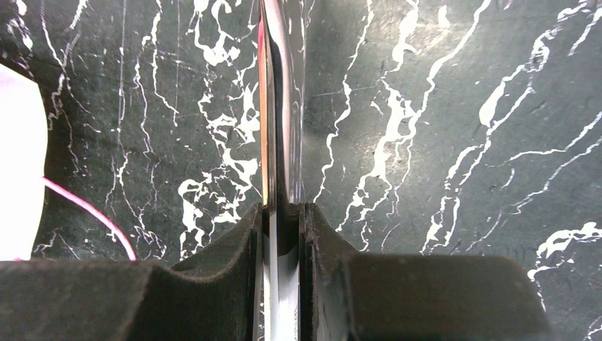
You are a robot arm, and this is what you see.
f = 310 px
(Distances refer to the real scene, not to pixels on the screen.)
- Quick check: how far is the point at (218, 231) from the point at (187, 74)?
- 13.0 centimetres.
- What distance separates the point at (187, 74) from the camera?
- 21.0 centimetres.
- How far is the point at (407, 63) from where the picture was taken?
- 19.1 centimetres.
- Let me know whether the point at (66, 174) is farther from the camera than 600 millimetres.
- Nope.
